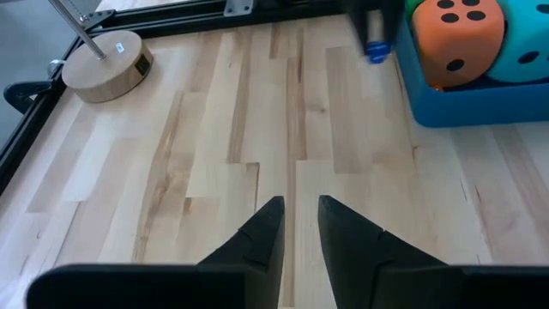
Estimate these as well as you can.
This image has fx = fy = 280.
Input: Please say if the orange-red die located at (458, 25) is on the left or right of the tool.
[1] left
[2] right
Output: 2
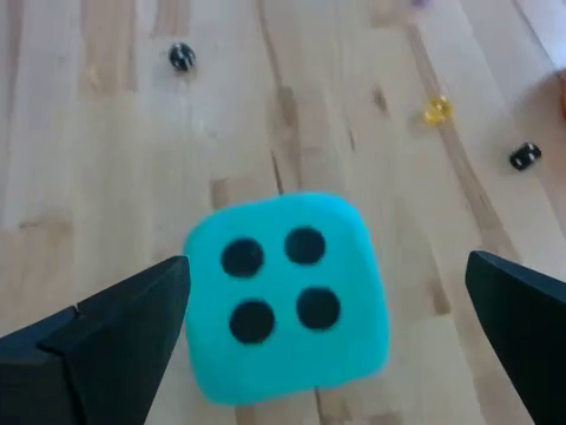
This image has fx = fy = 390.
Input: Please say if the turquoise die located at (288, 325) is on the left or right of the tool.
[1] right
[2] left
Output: 2
